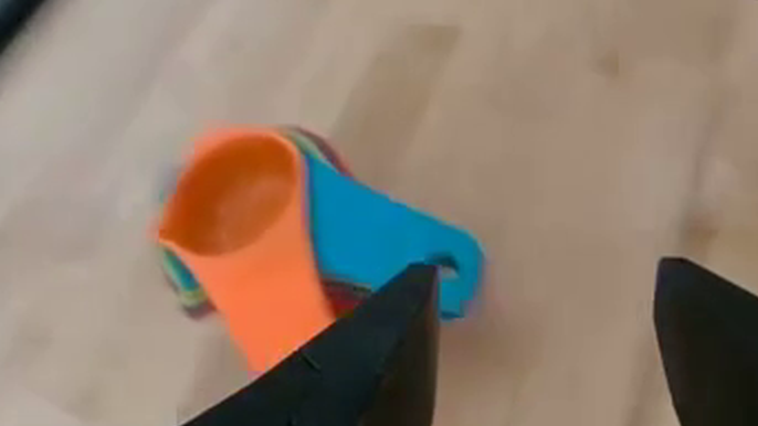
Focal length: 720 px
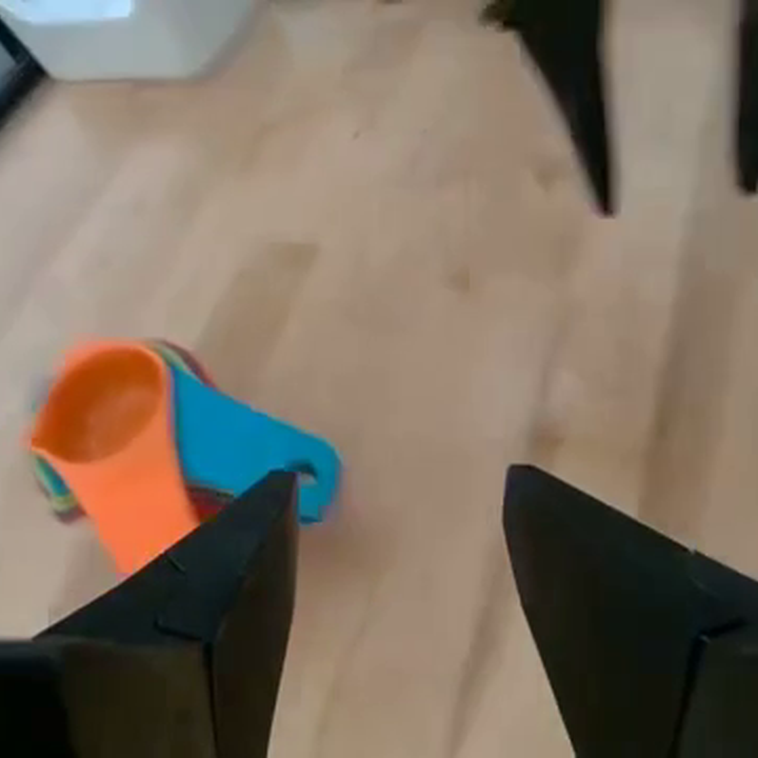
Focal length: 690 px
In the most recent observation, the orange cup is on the left.
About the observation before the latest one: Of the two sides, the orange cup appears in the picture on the left.
